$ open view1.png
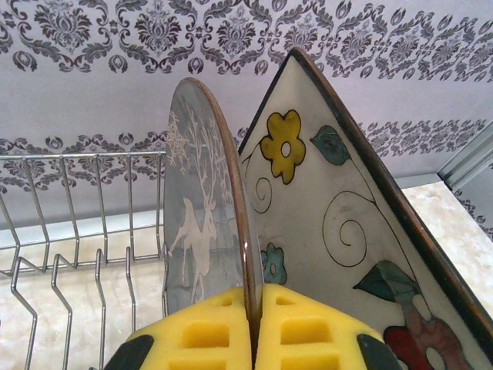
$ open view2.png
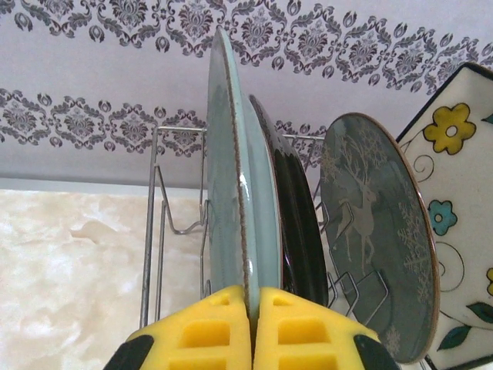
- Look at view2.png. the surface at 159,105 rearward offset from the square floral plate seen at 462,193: 6.6cm.
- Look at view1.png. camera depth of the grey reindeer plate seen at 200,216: 17.1cm.
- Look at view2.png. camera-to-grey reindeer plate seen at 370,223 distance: 28.0cm.
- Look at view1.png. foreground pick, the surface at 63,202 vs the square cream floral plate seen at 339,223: The square cream floral plate seen at 339,223.
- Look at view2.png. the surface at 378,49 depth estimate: 32.6cm.
